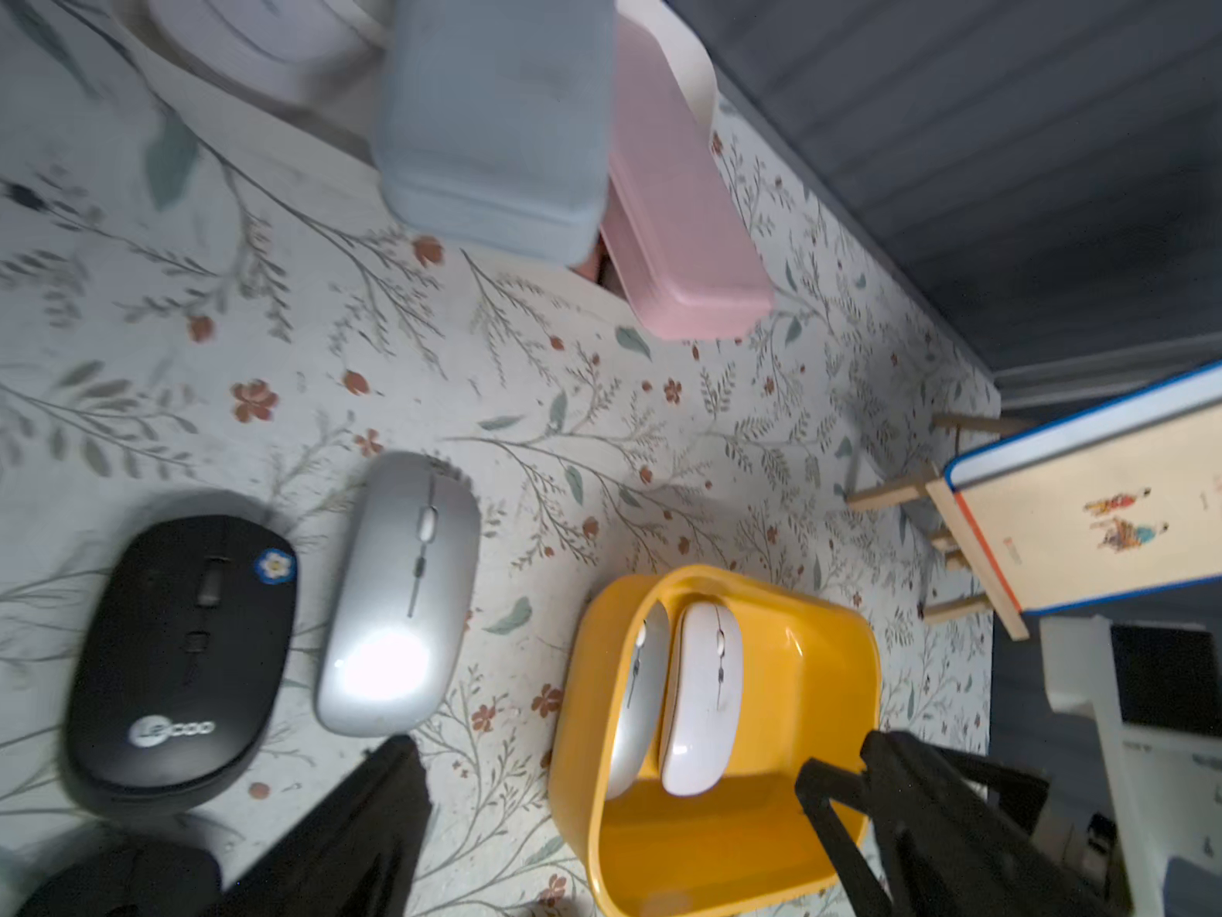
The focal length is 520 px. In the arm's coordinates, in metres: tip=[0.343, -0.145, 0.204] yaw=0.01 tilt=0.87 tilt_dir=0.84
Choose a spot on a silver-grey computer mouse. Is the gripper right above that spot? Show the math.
Silver-grey computer mouse: pixel (393, 640)
Going straight down, the gripper lands at: (400, 632)
Offset right in the picture ~ -0.002 m
Offset up in the picture ~ -0.003 m
Picture right, in the arm's axes = (cos(yaw), sin(yaw)) = (cos(0.01), sin(0.01)) = (1.000, 0.010)
Picture up, in the arm's axes = (-sin(yaw), cos(yaw)) = (-0.010, 1.000)
Move = offset right * picture right + offset up * picture up = -0.002 * (1.000, 0.010) + (-0.003) * (-0.010, 1.000) = (-0.002, -0.003) m
Target = tip + move = (0.343, -0.145) + (-0.002, -0.003) = (0.341, -0.148) m
Length of the move = sqrt((-0.002)**2 + (-0.003)**2) = 0.004 m
Lined up (within 0.02 m)? 0.004 < 0.02, so yes
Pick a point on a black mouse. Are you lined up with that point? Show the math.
Black mouse: pixel (182, 659)
Going straight down, the gripper lands at: (400, 632)
Offset right in the picture ~ -0.071 m
Offset up in the picture ~ 0.000 m
Picture right, in the arm's axes = (cos(yaw), sin(yaw)) = (cos(0.01), sin(0.01)) = (1.000, 0.010)
Picture up, in the arm's axes = (-sin(yaw), cos(yaw)) = (-0.010, 1.000)
Move = offset right * picture right + offset up * picture up = -0.071 * (1.000, 0.010) + 0.000 * (-0.010, 1.000) = (-0.071, -0.001) m
Target = tip + move = (0.343, -0.145) + (-0.071, -0.001) = (0.272, -0.146) m
Length of the move = sqrt((-0.071)**2 + (-0.001)**2) = 0.071 m
Lined up (within 0.02 m)? 0.071 >= 0.02, so no
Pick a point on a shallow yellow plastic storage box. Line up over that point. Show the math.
Shallow yellow plastic storage box: pixel (687, 859)
Going straight down, the gripper lands at: (400, 632)
Offset right in the picture ~ 0.159 m
Offset up in the picture ~ -0.134 m
Picture right, in the arm's axes = (cos(yaw), sin(yaw)) = (cos(0.01), sin(0.01)) = (1.000, 0.010)
Picture up, in the arm's axes = (-sin(yaw), cos(yaw)) = (-0.010, 1.000)
Move = offset right * picture right + offset up * picture up = 0.159 * (1.000, 0.010) + (-0.134) * (-0.010, 1.000) = (0.160, -0.132) m
Target = tip + move = (0.343, -0.145) + (0.160, -0.132) = (0.503, -0.277) m
Length of the move = sqrt(0.160**2 + (-0.132)**2) = 0.207 m
Lined up to begin with (within 0.02 m)? 0.207 >= 0.02, so no
